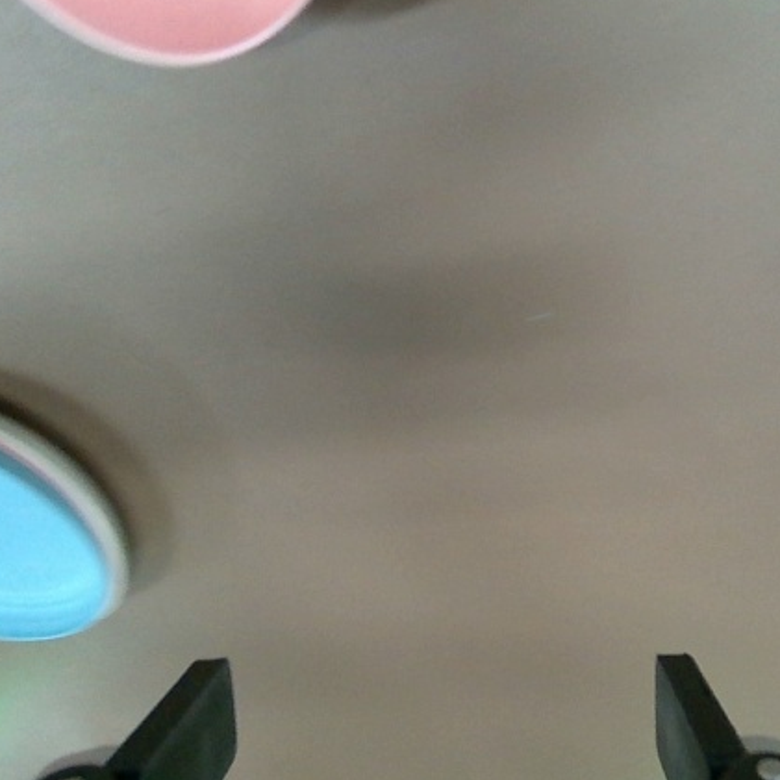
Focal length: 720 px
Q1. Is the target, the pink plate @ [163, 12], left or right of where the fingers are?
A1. Left

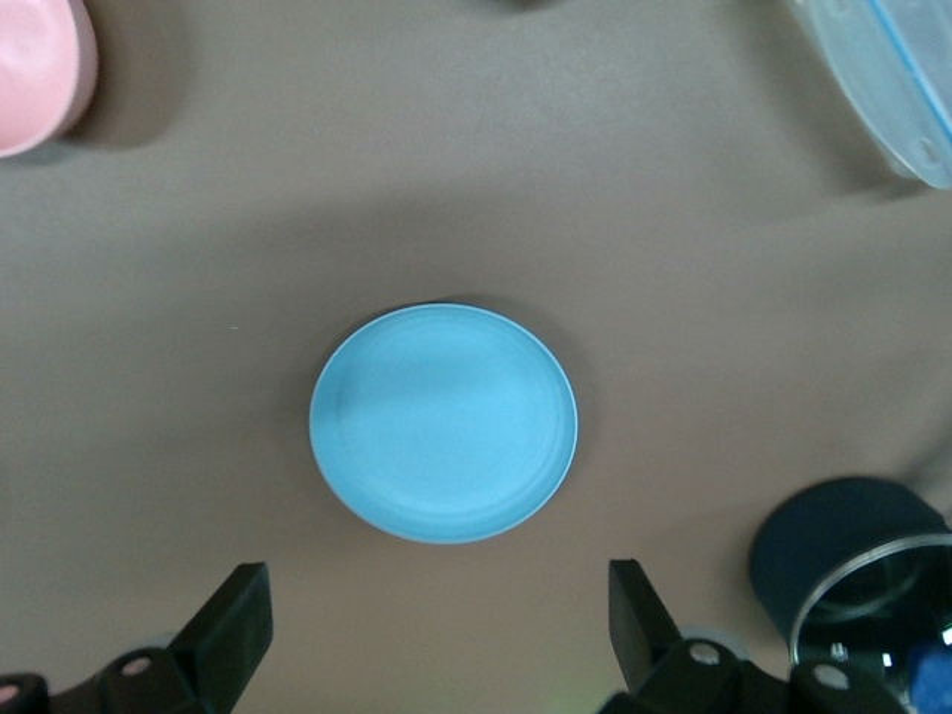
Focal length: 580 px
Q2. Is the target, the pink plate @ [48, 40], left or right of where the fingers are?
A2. Left

